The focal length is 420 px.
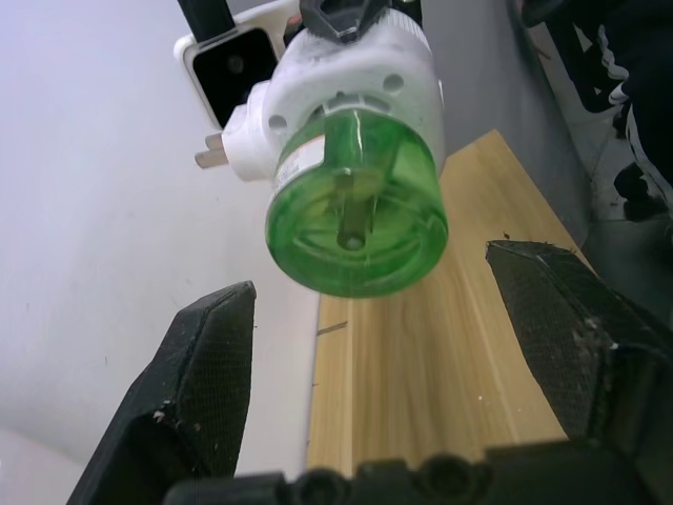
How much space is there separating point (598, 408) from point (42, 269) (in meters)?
0.337

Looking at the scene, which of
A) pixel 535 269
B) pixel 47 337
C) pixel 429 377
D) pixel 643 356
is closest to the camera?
pixel 643 356

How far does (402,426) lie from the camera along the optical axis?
1.137 ft

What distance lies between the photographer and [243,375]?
88 mm

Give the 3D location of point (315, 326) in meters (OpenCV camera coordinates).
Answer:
(-0.028, 0.101, 0.556)

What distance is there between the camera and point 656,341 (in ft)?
0.198

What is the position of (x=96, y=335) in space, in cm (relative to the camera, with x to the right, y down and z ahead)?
(-17.9, 6.2, 30.4)

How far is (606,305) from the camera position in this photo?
0.218ft

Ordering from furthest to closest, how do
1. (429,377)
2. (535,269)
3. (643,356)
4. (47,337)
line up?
(429,377)
(47,337)
(535,269)
(643,356)

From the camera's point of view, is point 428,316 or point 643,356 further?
point 428,316

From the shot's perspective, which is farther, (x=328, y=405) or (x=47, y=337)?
(x=328, y=405)

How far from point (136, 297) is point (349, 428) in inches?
8.77

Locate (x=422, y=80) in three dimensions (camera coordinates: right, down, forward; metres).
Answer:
(0.026, -0.051, 0.123)

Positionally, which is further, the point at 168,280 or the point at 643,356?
the point at 168,280

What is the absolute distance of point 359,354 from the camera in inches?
17.18

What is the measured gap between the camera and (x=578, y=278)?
73 mm

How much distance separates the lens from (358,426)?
0.374m

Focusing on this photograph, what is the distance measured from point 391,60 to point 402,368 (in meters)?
0.320

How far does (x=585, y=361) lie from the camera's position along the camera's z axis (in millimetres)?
65

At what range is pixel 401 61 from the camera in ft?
0.394

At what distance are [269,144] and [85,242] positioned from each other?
262 millimetres

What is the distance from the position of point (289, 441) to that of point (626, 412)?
16.79 inches
